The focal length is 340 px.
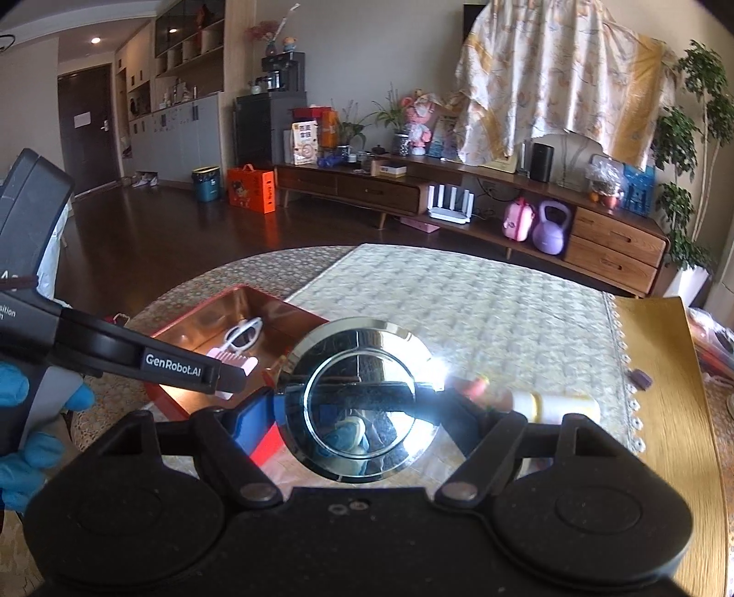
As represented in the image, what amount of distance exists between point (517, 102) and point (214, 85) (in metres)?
2.656

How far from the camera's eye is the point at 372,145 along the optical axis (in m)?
2.108

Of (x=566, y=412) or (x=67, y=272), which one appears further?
(x=67, y=272)

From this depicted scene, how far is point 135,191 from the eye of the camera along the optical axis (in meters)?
3.415

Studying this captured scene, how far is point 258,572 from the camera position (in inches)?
1.44

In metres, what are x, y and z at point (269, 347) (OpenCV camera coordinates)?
(-0.112, 0.042, 0.414)

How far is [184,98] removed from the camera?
2839mm

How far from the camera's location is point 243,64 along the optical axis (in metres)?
2.238

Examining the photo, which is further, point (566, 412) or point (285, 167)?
point (285, 167)

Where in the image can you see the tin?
[184,409]

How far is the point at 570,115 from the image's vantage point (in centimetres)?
124.3

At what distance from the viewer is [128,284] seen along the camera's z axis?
5.169ft

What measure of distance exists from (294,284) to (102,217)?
135.90 inches

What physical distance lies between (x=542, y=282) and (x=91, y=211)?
4.380 m

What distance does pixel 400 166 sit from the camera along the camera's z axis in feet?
6.121

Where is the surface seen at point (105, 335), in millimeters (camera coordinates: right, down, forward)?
(-97, 8, 104)

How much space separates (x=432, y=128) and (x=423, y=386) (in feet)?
6.894

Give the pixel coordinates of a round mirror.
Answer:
(360, 404)

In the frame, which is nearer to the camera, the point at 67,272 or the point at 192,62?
the point at 67,272
